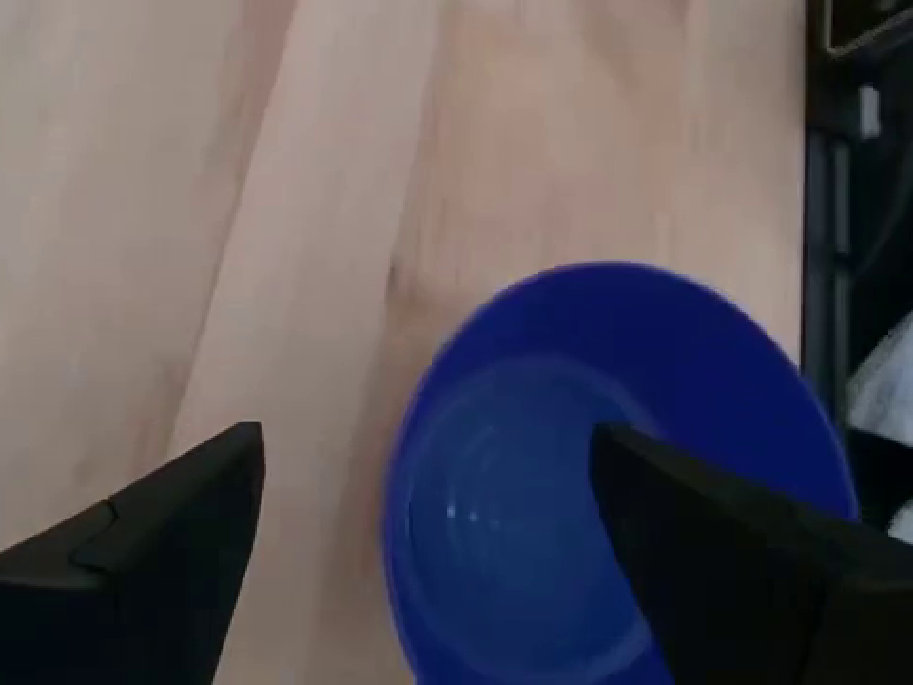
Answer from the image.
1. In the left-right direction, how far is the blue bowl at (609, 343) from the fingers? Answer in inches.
Right by 2.4 inches.
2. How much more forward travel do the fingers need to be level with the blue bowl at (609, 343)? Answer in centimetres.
8.2 centimetres.
